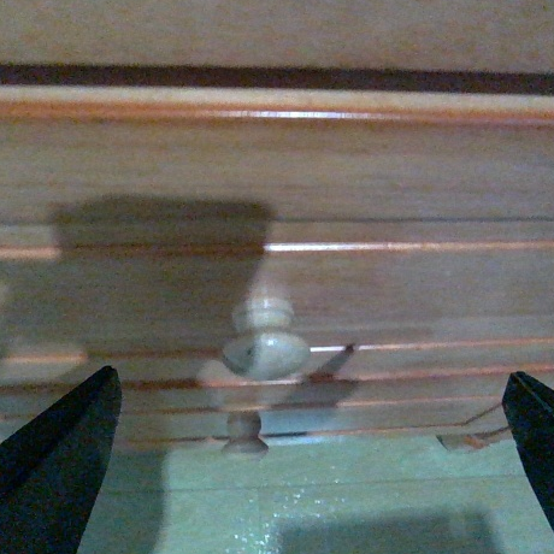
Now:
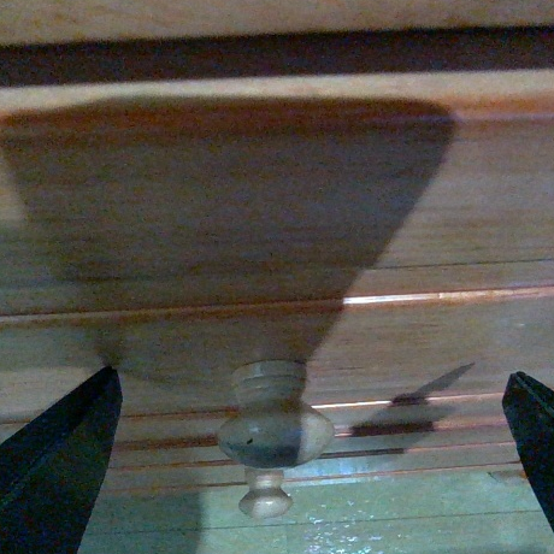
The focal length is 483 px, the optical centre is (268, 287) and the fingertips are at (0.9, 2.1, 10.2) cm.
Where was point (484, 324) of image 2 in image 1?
[423, 271]
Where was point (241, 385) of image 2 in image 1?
[237, 317]
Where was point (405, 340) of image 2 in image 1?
[364, 283]
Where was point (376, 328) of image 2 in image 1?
[342, 270]
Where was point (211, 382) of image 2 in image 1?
[209, 316]
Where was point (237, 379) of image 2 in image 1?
[234, 313]
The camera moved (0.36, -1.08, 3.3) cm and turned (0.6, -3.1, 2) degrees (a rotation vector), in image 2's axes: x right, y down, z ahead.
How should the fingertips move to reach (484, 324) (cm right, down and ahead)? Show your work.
Same point in image 1: (423, 271)
Lens distortion: small
Without the rotation = (423, 271) rotated by (-0.6, 3.1, -2) degrees = (452, 270)
Shift in y = 270 - 324 = -54 px
Pixels from centre = 270 - 287 = -17 px
Depth = (focal length * move down - pixels from centre * move ahead) / shift = (483 * (-1.08) - (-17) * 3.3) / (-54) = (-521.64 - (-56.1)) / (-54) = -465.54 / (-54) = 8.6 cm
Right of the camera = (x - centre x) * depth / focal length = (484 - 268) * 8.6 / 483 = 3.8 cm
Down from the camera = (y - centre y) * depth / focal length = (324 - 287) * 8.6 / 483 = 0.7 cm
Offset = (right, down, depth) - fingertips = (3.8, 0.7, 8.6) - (0.9, 2.1, 10.2) = (2.9, -1.4, -1.6) cm
Would the fingertips close on that exact spot? no
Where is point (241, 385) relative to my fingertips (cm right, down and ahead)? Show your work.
Same point in image 1: (237, 317)
Lens distortion: small
Without the rotation = (237, 317) rotated by (-0.6, 3.1, -2) degrees = (264, 323)
Shift in y = 323 - 385 = -62 px
Pixels from centre = 323 - 287 = 36 px
Depth = (focal length * move down - pixels from centre * move ahead) / shift = (483 * (-1.08) - 36 * 3.3) / (-62) = (-521.64 - 118.8) / (-62) = -640.44 / (-62) = 10.3 cm
Right of the camera = (x - centre x) * depth / focal length = (241 - 268) * 10.3 / 483 = -0.6 cm
Down from the camera = (y - centre y) * depth / focal length = (385 - 287) * 10.3 / 483 = 2.1 cm
Offset = (right, down, depth) - fingertips = (-0.6, 2.1, 10.3) - (0.9, 2.1, 10.2) = (-1.5, 0.0, 0.1) cm
Would the fingertips close on that exact spot? yes
